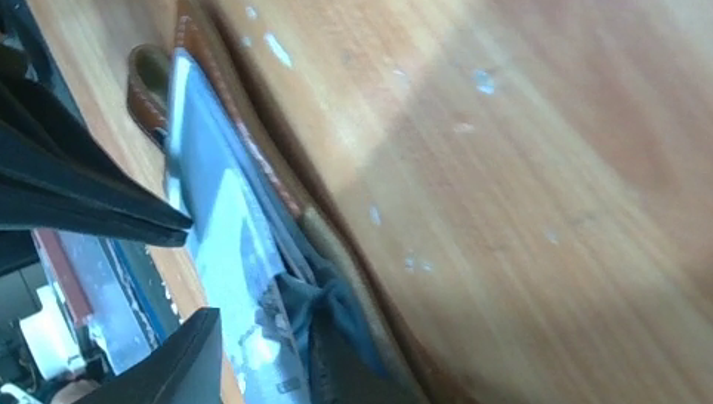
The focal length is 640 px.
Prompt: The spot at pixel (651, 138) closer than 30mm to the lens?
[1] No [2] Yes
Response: 1

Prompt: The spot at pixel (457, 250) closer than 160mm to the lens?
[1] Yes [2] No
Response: 1

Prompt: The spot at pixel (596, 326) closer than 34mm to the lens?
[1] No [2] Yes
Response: 1

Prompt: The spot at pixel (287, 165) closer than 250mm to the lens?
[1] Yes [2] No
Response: 1

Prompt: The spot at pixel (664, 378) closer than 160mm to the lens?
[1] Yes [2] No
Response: 1

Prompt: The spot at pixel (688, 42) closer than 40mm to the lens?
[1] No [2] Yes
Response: 1

